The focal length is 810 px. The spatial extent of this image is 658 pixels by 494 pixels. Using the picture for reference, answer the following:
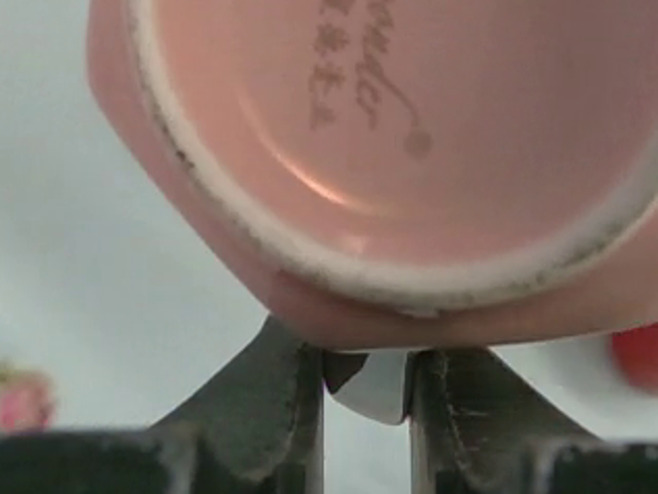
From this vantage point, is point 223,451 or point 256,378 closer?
point 223,451

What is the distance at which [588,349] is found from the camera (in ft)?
1.798

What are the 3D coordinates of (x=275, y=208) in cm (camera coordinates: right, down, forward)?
(-0.5, -0.4, 8.0)

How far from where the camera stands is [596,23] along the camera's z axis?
76mm

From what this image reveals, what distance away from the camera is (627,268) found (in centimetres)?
7.8

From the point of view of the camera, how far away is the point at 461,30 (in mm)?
80

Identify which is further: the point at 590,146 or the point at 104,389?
the point at 104,389

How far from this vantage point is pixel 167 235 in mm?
521

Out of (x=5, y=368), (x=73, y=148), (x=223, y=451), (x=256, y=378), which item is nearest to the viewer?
(x=223, y=451)

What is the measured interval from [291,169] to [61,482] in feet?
0.168

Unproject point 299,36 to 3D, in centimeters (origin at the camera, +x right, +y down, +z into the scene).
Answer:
(-0.3, -2.1, 8.2)

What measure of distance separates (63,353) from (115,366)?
3.1cm

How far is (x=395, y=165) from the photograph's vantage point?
0.082 m

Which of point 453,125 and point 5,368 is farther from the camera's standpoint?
point 5,368

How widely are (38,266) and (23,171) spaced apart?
2.44 inches

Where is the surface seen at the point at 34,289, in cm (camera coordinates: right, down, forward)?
(-17.6, 2.5, 50.2)

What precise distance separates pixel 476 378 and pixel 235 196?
3.6cm

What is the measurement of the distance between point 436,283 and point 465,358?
2.5cm

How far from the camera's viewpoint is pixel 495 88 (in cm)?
8.0

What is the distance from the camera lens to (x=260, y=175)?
0.266 ft

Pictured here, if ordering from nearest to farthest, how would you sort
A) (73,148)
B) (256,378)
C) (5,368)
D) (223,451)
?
(223,451)
(256,378)
(5,368)
(73,148)

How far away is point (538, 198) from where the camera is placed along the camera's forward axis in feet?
0.257
